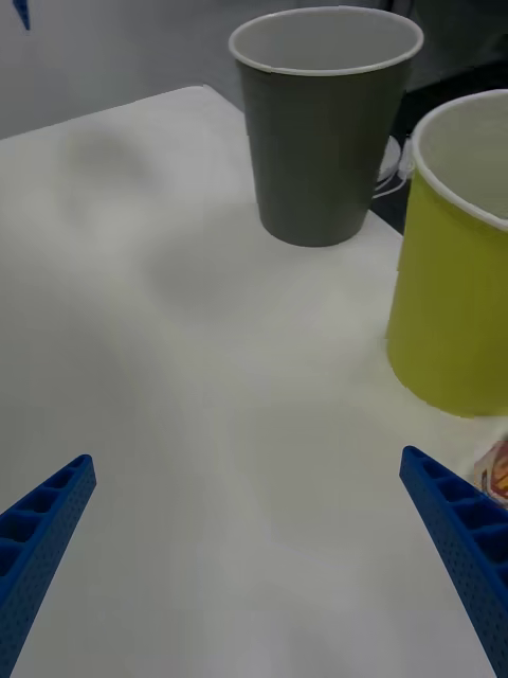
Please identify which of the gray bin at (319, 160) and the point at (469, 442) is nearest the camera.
point at (469, 442)
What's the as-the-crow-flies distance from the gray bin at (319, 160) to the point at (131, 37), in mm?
1415
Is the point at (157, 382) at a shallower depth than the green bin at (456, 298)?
no
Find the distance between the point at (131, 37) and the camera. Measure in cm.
145.2
